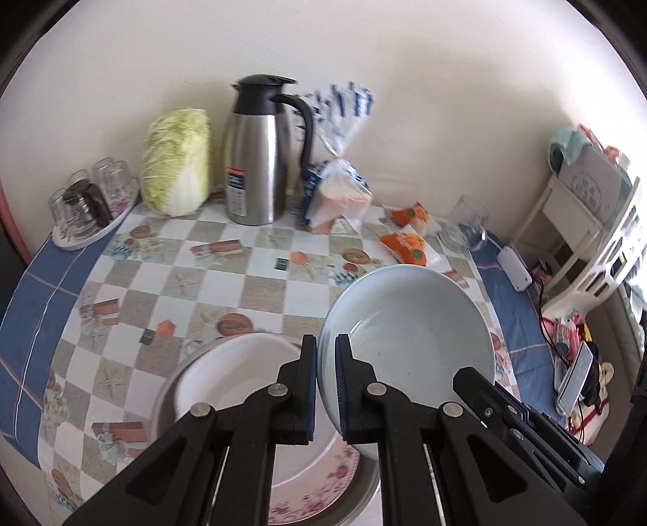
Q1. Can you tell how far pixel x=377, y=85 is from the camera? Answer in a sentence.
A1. Pixel x=377, y=85 lies at roughly 36.7 cm from the camera.

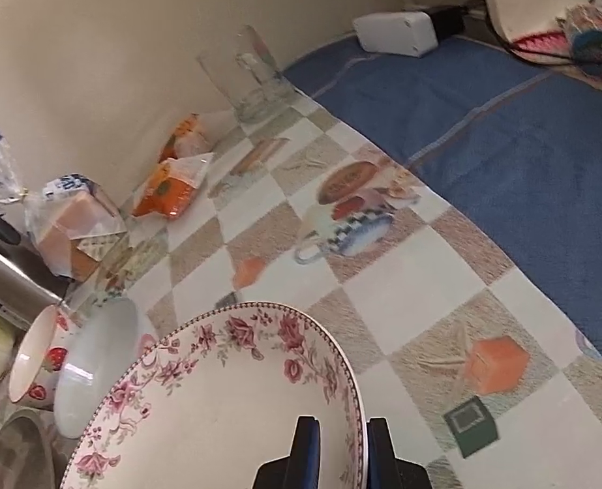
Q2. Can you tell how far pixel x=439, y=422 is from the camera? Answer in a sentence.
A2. Pixel x=439, y=422 lies at roughly 16.0 cm from the camera.

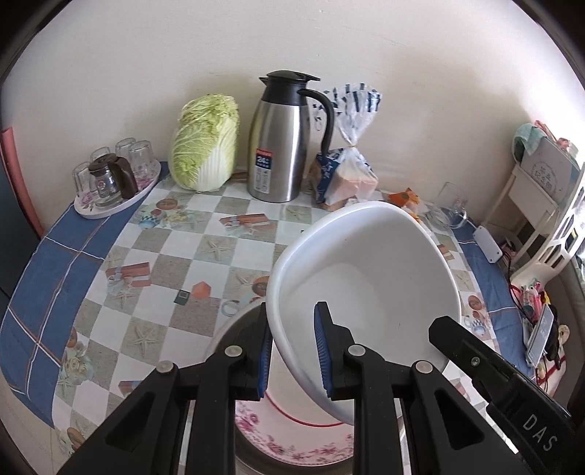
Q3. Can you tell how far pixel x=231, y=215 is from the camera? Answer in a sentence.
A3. Pixel x=231, y=215 lies at roughly 42.8 cm from the camera.

